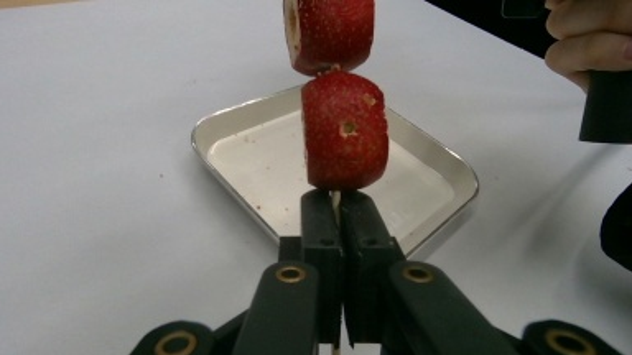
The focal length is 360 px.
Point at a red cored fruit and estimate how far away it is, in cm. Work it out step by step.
Location: (346, 125)
Edges: (341, 70), (349, 190)
Apparent size = √((349 - 341)² + (190 - 70)²) = 120 px
True size ≈ 3.1 cm
Depth = focal length × true size / apparent size = 360 × 3.1 / 120 = 9.3 cm
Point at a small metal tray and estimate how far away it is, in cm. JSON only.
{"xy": [249, 137], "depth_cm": 25.3}
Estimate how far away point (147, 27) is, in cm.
34.3
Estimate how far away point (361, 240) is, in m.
0.079
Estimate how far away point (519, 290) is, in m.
0.204
